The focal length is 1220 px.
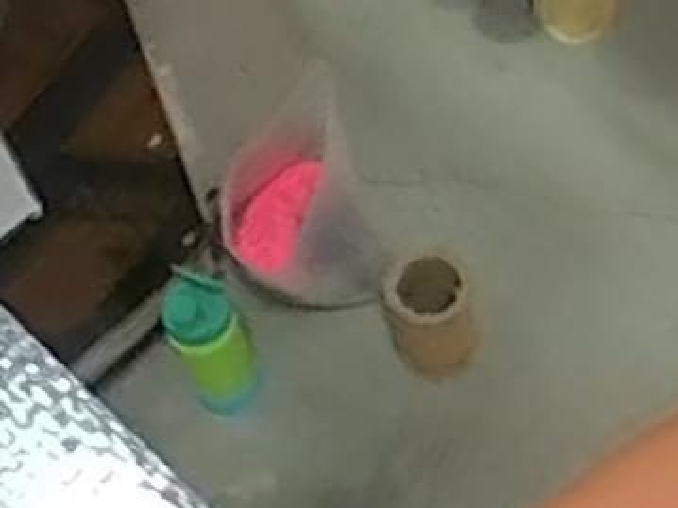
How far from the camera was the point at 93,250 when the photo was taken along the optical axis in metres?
1.183

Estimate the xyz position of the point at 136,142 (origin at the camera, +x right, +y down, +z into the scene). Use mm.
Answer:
(-179, -102, 1149)

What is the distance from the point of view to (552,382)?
145.3cm

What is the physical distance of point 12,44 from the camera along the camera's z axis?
0.934 metres

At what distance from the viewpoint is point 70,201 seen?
3.679 ft

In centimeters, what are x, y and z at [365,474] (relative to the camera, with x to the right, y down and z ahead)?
(3.5, 25.4, 142.1)

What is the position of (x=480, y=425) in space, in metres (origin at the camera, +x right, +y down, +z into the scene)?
(0.171, 0.204, 1.442)

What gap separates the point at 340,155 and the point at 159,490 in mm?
822

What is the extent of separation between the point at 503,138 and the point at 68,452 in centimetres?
108.7

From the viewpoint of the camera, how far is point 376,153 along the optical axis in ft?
4.928

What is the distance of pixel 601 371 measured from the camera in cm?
145.2

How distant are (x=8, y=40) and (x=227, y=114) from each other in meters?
0.338

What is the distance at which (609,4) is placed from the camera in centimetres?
158.6

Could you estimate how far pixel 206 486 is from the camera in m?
1.476

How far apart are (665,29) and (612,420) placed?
0.536 meters

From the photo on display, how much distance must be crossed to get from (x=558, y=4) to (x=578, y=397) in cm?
53.7

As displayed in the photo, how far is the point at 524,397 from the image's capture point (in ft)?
4.757
